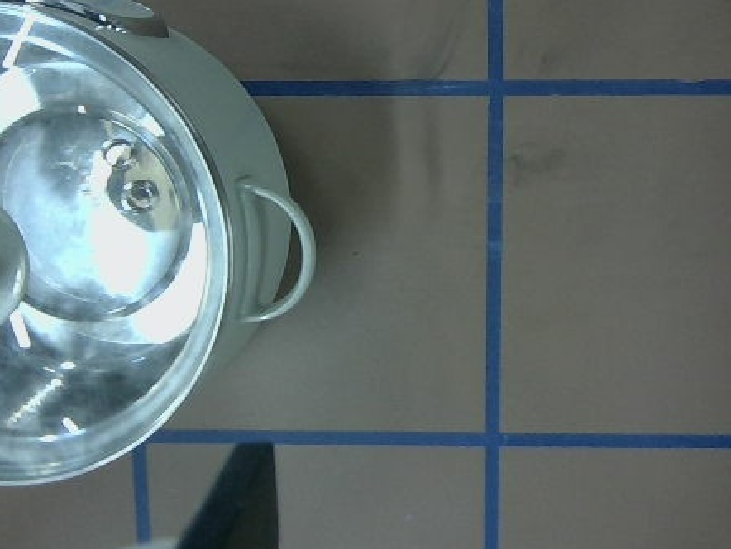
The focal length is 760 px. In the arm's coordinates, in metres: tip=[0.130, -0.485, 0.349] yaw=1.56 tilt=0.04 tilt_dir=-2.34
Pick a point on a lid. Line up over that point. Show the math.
Lid: at (70, 232)
Going straight down, the gripper lands at: (482, 224)
Error right in the picture ≈ -0.247 m
Error up in the picture ≈ 0.005 m
Picture right, in the arm's axes = (cos(yaw), sin(yaw)) = (cos(1.56), sin(1.56)) = (0.011, 1.000)
Picture up, in the arm's axes = (-sin(yaw), cos(yaw)) = (-1.000, 0.011)
Move = error right × picture right + error up × picture up = -0.247 × (0.011, 1.000) + 0.005 × (-1.000, 0.011) = (-0.008, -0.247) m
Target = tip + move = (0.130, -0.485) + (-0.008, -0.247) = (0.122, -0.732) m
Distance to move = √((-0.008)² + (-0.247)²) = 0.247 m
Lined up before moving (within 0.02 m)? 0.247 ≥ 0.02, so no
